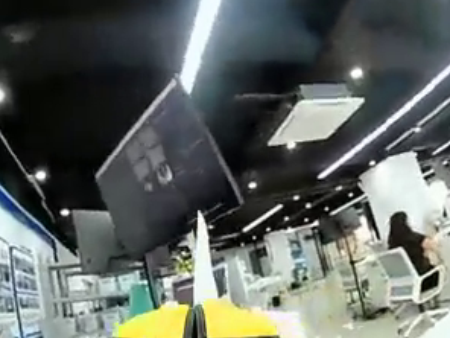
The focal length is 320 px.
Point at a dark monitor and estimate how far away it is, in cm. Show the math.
Pixel: (166, 174)
Opposite edges: (132, 127), (188, 230)
Size in pixels = √((188 − 132)² + (230 − 127)²) = 117 px
Actual size ≈ 34.9 cm
Depth = focal length × actual size ÷ size in pixels = 320 × 34.9 ÷ 117 = 95.5 cm
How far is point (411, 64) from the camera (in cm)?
312.5
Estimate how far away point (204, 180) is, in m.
0.774
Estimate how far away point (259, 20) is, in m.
2.420
